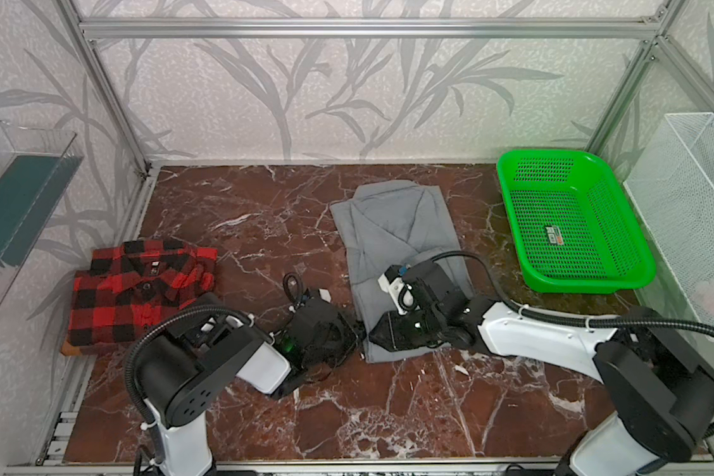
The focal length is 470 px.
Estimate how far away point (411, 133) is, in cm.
122.8
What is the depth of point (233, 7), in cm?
95.7
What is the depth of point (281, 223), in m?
1.13
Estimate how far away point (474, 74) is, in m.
1.09
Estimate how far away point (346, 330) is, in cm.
84.1
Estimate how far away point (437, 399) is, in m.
0.86
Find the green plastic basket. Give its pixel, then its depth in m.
(576, 228), 1.111 m
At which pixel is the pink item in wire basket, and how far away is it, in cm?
(709, 295), 75.8 cm
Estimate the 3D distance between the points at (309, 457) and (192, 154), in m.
0.82
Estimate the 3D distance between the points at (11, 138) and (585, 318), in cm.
91.5
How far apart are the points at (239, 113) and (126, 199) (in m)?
0.38
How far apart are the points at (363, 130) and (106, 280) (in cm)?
69.2
